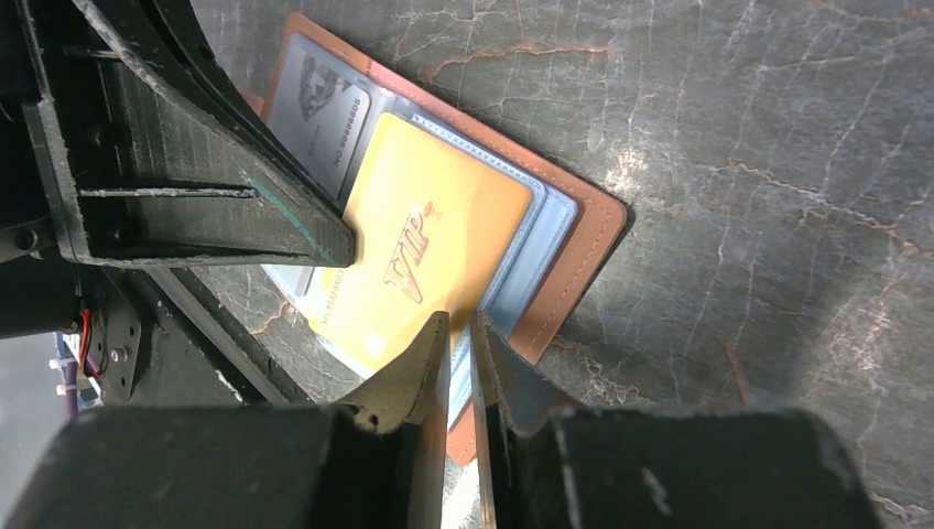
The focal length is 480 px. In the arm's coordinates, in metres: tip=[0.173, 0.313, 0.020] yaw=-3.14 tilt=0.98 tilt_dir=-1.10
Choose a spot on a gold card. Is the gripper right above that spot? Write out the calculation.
Gold card: at (436, 206)
Spot straight below the gripper: (481, 316)
Gap right in the picture ≈ -0.007 m
Gap up in the picture ≈ 0.035 m
Picture right, in the arm's axes = (cos(yaw), sin(yaw)) = (cos(-3.14), sin(-3.14)) = (-1.000, -0.002)
Picture up, in the arm's axes = (-sin(yaw), cos(yaw)) = (0.002, -1.000)
Move = gap right × picture right + gap up × picture up = -0.007 × (-1.000, -0.002) + 0.035 × (0.002, -1.000) = (0.007, -0.035) m
Target = tip + move = (0.173, 0.313) + (0.007, -0.035) = (0.180, 0.278) m
Length of the move = √(0.007² + (-0.035)²) = 0.036 m
Lined up (within 0.02 m)? 0.036 ≥ 0.02, so no
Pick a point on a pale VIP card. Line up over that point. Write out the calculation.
Pale VIP card: at (316, 120)
Spot straight below the gripper: (481, 316)
Gap right in the picture ≈ -0.070 m
Gap up in the picture ≈ 0.072 m
Picture right, in the arm's axes = (cos(yaw), sin(yaw)) = (cos(-3.14), sin(-3.14)) = (-1.000, -0.002)
Picture up, in the arm's axes = (-sin(yaw), cos(yaw)) = (0.002, -1.000)
Move = gap right × picture right + gap up × picture up = -0.070 × (-1.000, -0.002) + 0.072 × (0.002, -1.000) = (0.070, -0.072) m
Target = tip + move = (0.173, 0.313) + (0.070, -0.072) = (0.243, 0.241) m
Length of the move = √(0.070² + (-0.072)²) = 0.100 m
Already lined up (within 0.02 m)? 0.100 ≥ 0.02, so no
